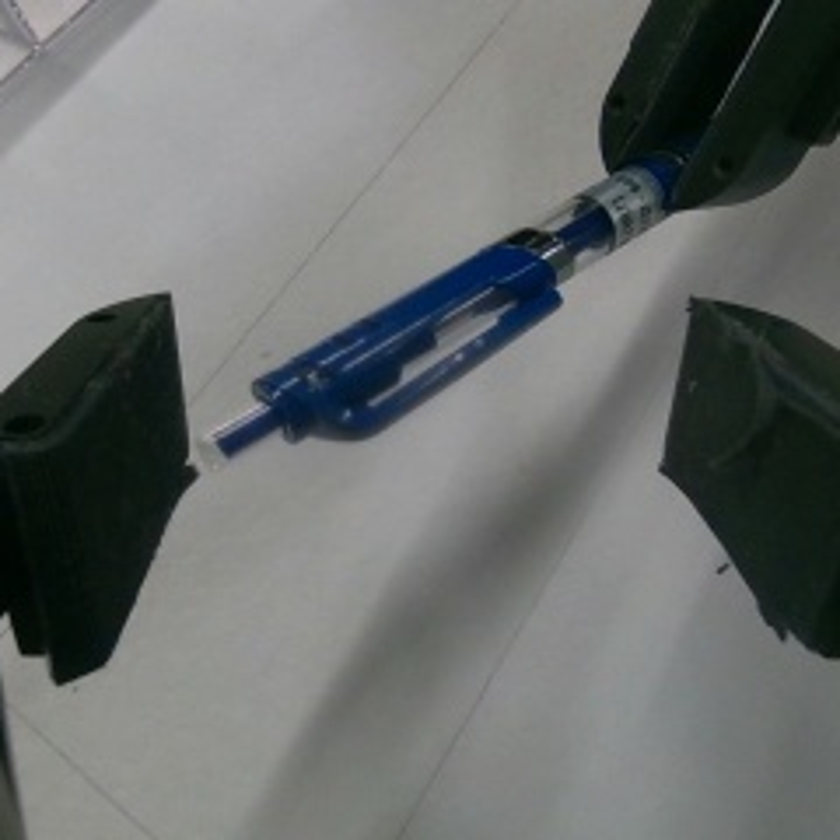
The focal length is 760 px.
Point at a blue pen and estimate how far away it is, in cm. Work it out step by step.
Location: (358, 379)
Edges: (428, 284), (475, 366)
Apparent size = √((475 - 428)² + (366 - 284)²) = 95 px
Physical size ≈ 1.4 cm
Depth = focal length · physical size / apparent size = 760 · 1.4 / 95 = 11.2 cm
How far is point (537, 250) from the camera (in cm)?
12.0
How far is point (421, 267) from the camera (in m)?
0.192
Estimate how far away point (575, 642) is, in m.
0.145
